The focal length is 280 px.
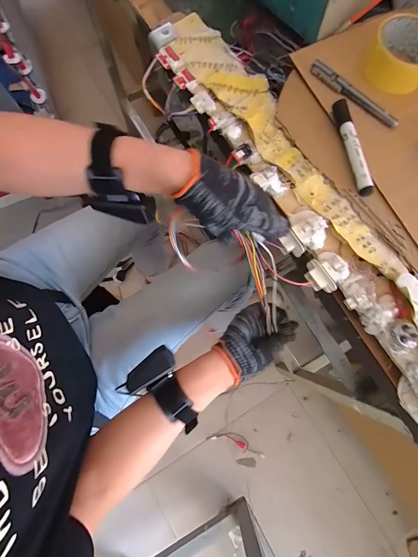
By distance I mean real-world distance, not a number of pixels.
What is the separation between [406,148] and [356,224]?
0.14m

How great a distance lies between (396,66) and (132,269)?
98.5 centimetres

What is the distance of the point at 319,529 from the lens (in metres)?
0.98

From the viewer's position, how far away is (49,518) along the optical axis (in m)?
0.23

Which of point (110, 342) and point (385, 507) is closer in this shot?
point (110, 342)

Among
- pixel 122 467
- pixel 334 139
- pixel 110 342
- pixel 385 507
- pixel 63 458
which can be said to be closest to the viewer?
pixel 63 458

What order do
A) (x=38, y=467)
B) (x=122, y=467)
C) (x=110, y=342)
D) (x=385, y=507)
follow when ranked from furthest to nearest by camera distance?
(x=385, y=507)
(x=110, y=342)
(x=122, y=467)
(x=38, y=467)

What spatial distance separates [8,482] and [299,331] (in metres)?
0.94

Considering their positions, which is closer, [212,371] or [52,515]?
[52,515]

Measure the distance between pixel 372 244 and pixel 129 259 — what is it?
949mm

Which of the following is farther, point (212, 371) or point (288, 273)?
point (288, 273)

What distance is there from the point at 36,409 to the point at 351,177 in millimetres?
431

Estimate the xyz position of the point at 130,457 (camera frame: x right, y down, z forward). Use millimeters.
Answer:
(-91, 209, 328)

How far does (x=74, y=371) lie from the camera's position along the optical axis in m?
0.36

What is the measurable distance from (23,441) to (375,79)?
0.57m

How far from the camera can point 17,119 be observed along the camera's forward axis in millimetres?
252

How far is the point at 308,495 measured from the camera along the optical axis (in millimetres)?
1001

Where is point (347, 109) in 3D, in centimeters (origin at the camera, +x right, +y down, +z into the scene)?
(18.1, -22.0, 36.6)

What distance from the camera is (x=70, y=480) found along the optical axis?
0.899 ft

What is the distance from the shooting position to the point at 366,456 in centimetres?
100.0

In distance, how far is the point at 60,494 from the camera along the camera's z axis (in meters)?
0.25

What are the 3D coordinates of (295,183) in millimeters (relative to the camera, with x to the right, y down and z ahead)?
(112, -122, 363)

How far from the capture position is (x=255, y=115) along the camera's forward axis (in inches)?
15.33
